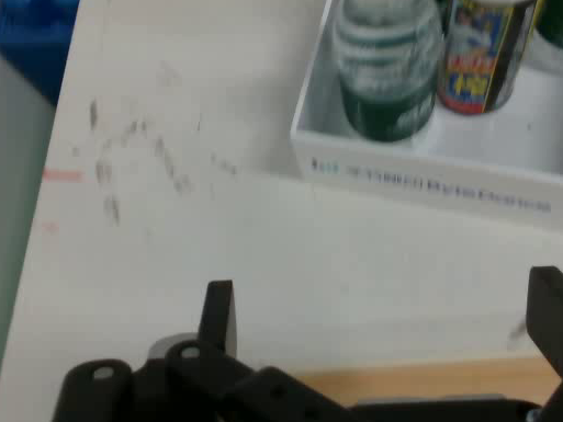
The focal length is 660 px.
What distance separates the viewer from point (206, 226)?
0.475 meters

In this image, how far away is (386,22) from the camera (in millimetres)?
338

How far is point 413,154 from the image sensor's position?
0.393m

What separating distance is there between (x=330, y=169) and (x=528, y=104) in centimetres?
14.5

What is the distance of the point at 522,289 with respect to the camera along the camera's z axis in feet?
1.429

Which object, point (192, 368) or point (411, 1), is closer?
point (192, 368)

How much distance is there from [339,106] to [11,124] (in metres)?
0.362

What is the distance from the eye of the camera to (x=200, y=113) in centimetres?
50.1

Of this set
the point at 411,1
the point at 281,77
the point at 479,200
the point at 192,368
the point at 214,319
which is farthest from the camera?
the point at 281,77

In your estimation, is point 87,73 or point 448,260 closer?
point 448,260

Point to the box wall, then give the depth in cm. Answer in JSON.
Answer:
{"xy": [436, 169], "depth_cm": 40.1}

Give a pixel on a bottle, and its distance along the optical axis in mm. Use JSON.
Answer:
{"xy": [385, 54], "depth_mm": 353}

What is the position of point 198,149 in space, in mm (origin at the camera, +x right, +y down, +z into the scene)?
(-62, -46, 493)

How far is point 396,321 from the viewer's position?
0.439 m

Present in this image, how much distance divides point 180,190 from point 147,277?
0.068 metres

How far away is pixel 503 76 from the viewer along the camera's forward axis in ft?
1.367

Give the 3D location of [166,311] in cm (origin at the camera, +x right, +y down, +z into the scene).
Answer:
(-8.1, 7.1, 46.3)

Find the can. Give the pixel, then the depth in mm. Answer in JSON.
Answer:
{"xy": [488, 33], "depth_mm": 371}

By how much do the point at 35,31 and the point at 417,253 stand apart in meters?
0.414

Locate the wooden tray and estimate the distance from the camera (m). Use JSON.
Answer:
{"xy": [446, 377], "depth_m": 0.423}

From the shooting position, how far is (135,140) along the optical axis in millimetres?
503
